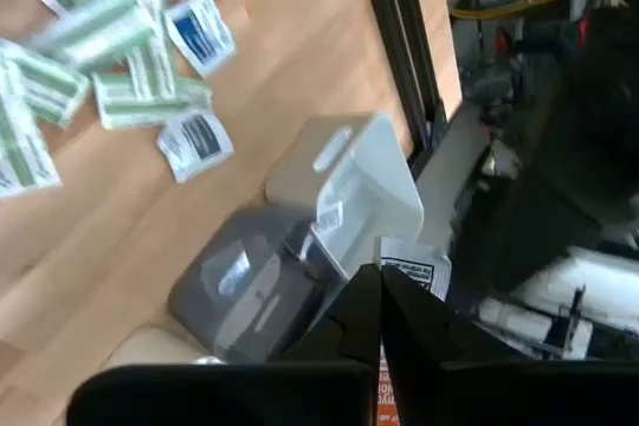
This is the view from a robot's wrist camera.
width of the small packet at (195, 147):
2.1 inches
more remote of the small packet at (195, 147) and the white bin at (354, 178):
the white bin
